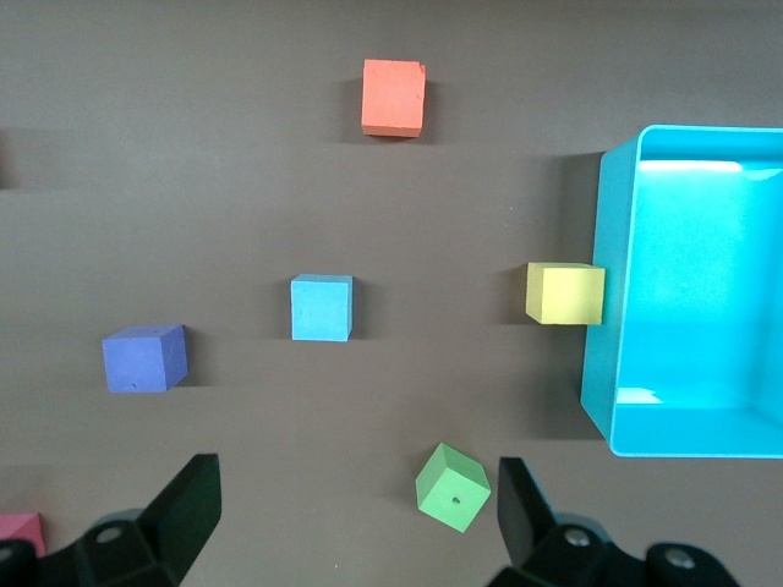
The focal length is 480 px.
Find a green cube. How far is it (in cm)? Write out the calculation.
Position in the image: (453, 483)
Edges: (421, 471), (483, 505)
Apparent size = √((483 − 421)² + (505 − 471)²) = 71 px
Real size ≈ 8.1 cm
Depth = focal length × real size ÷ apparent size = 480 × 8.1 ÷ 71 = 54.8 cm
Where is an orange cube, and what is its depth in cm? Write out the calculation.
Position in the image: (393, 97)
Edges: (362, 97), (422, 100)
Apparent size = √((422 − 362)² + (100 − 97)²) = 60 px
Real size ≈ 5.8 cm
Depth = focal length × real size ÷ apparent size = 480 × 5.8 ÷ 60 = 46.4 cm
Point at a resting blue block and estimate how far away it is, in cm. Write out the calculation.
Position in the image: (144, 360)
Edges: (142, 327), (148, 391)
Apparent size = √((148 − 142)² + (391 − 327)²) = 64 px
Real size ≈ 7.1 cm
Depth = focal length × real size ÷ apparent size = 480 × 7.1 ÷ 64 = 53.2 cm
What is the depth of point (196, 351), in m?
0.557
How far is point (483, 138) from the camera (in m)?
0.521
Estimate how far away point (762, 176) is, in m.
0.531
